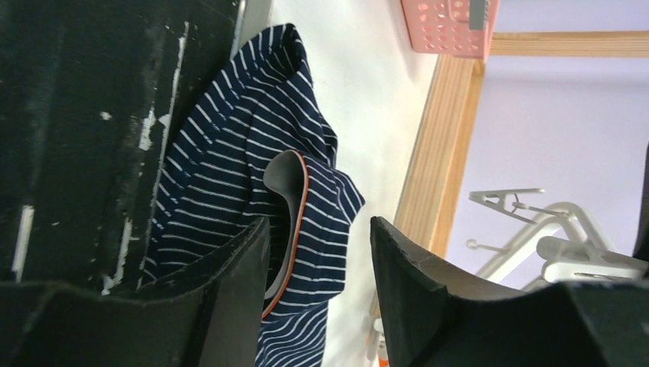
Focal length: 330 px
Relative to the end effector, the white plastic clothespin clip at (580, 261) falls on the right.
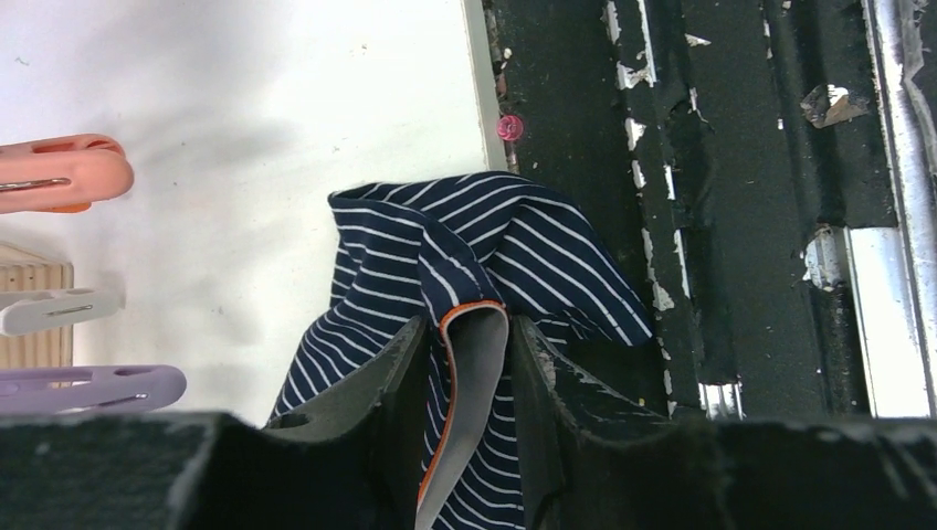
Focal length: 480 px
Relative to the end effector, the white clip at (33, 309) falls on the left.
